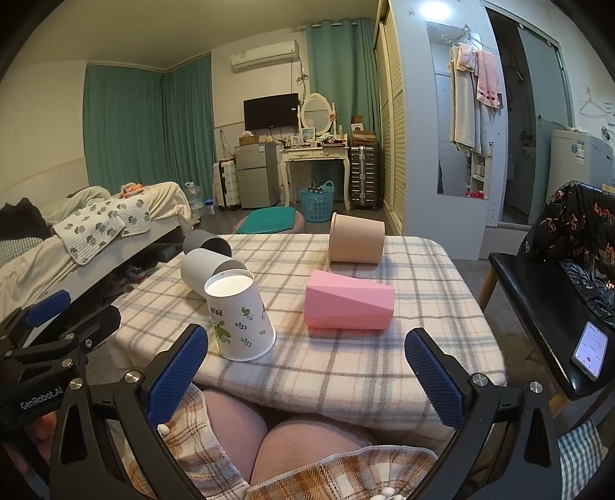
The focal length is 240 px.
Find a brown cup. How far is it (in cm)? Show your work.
Position in the image: (358, 239)
Endpoints: (329, 238), (384, 241)
Size in the image = √((384 - 329)² + (241 - 238)²) = 55 px
Actual size ≈ 8.9 cm
Distance = focal length × actual size / size in the image = 240 × 8.9 / 55 = 38.8 cm
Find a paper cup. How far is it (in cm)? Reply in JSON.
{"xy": [240, 315], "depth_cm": 21.7}
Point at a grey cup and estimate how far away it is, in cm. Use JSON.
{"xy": [204, 242], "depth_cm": 38.1}
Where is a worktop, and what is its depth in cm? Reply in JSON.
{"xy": [365, 358], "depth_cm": 22.8}
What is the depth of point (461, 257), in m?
1.41
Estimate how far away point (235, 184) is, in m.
2.77
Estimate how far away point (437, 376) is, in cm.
7.0
